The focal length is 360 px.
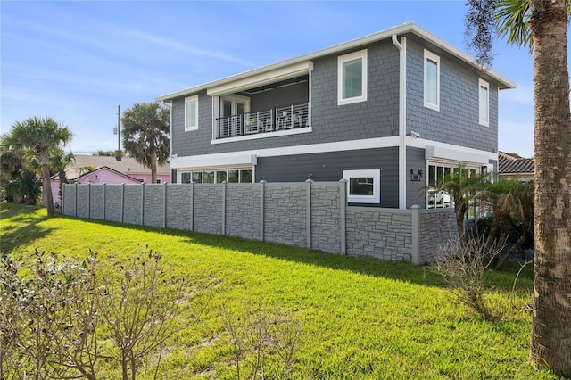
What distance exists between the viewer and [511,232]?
33.7 feet

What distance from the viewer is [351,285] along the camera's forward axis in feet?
23.6

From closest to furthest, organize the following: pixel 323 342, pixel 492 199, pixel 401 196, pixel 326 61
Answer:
pixel 323 342 < pixel 492 199 < pixel 401 196 < pixel 326 61

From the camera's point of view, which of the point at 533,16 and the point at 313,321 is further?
the point at 313,321

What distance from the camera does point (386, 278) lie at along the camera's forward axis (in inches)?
301

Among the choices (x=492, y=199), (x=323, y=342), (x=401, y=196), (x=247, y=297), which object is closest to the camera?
(x=323, y=342)

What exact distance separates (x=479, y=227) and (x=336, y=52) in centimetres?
757

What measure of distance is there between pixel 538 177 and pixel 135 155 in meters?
32.0

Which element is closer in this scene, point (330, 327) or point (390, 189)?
point (330, 327)

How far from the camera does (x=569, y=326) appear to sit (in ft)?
12.3

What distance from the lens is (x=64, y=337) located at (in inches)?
122

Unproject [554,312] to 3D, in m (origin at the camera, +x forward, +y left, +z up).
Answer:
(3.79, -2.81, -1.28)

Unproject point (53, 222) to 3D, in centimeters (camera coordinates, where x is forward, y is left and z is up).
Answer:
(1927, 1232, -173)

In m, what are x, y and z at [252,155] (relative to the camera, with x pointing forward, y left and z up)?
(15.62, 1.44, 1.48)

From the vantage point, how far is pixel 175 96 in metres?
19.2

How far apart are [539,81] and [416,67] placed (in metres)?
8.59

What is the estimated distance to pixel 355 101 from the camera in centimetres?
1255

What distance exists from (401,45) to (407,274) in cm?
734

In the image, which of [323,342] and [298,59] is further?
[298,59]

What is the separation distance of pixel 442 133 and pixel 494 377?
1081 centimetres

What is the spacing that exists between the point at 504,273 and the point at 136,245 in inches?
415

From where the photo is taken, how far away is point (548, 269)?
3834 mm

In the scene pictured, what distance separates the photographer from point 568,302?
3.74 m
